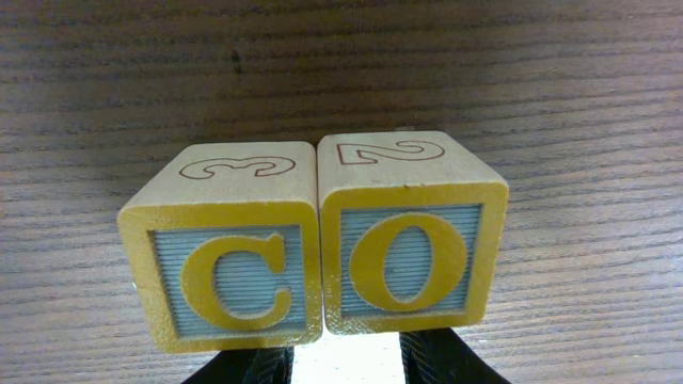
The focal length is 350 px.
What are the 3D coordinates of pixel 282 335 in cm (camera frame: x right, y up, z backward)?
(-1.1, -2.5, -6.1)

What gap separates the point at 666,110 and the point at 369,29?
0.07 m

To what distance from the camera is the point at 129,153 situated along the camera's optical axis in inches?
2.97

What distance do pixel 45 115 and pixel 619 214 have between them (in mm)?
141

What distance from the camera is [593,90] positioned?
0.259 feet

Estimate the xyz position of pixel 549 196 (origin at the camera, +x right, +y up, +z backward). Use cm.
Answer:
(5.4, -0.1, -9.0)

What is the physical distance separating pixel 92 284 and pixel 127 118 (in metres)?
0.05

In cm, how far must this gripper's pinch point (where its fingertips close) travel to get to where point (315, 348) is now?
1.9

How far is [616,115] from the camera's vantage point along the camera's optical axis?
82 millimetres

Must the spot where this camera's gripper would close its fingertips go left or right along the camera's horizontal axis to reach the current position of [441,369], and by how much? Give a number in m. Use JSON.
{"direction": "right", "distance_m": 0.018}

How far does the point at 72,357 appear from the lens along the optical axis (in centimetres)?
9.8

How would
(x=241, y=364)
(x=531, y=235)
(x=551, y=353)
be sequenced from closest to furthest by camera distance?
(x=241, y=364)
(x=531, y=235)
(x=551, y=353)

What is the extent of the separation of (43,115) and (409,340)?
0.09 m

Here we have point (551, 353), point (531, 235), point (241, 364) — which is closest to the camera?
point (241, 364)

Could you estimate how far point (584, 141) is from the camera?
8.4 centimetres

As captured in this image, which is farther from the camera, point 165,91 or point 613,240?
point 613,240

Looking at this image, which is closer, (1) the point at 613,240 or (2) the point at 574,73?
(2) the point at 574,73

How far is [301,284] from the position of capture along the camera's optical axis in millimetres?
57

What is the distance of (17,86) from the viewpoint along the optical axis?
68mm

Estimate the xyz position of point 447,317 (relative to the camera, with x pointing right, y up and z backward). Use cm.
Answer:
(1.9, -2.3, -6.2)

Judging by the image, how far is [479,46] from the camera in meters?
0.07

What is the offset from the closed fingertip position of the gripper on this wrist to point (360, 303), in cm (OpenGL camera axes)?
(0.4, 1.5, 3.6)

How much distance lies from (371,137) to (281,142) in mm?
20

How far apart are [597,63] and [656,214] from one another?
1.98 inches

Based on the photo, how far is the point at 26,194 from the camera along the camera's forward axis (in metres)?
0.08

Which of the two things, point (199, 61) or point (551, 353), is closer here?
point (199, 61)

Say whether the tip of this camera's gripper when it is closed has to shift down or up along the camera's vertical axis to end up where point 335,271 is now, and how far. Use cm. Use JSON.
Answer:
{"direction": "up", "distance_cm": 2.1}
